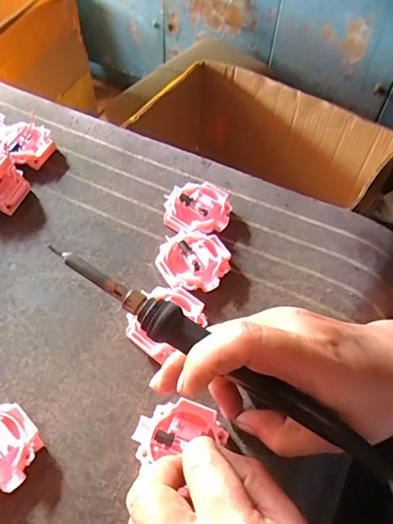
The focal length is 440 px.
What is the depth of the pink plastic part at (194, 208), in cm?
35.8
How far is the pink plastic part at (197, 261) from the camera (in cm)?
33.0
